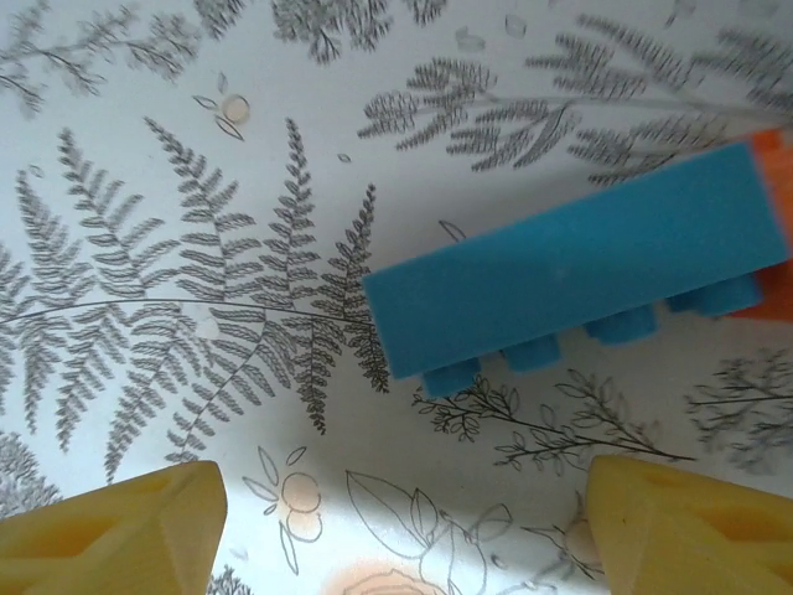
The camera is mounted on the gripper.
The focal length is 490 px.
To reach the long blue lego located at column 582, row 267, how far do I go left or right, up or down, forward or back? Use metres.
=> Travel 0.03 m right, 0.04 m up and 0.00 m forward.
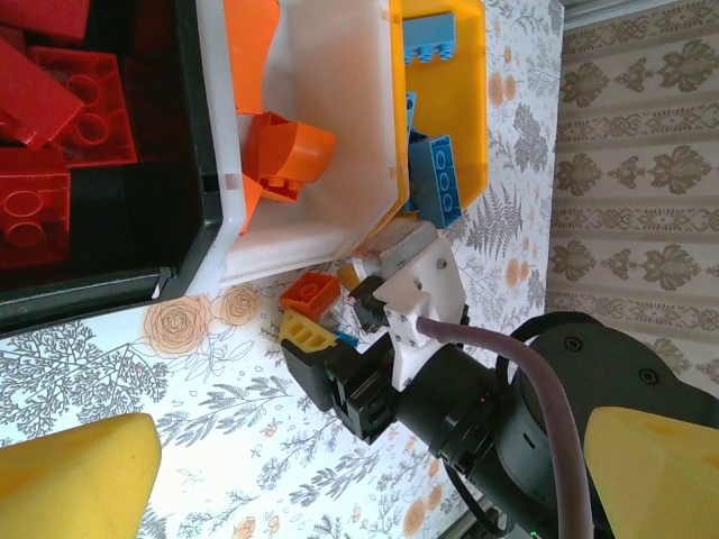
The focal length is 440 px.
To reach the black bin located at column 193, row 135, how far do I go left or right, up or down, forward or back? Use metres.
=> Travel 0.07 m left, 0.04 m up and 0.11 m forward.
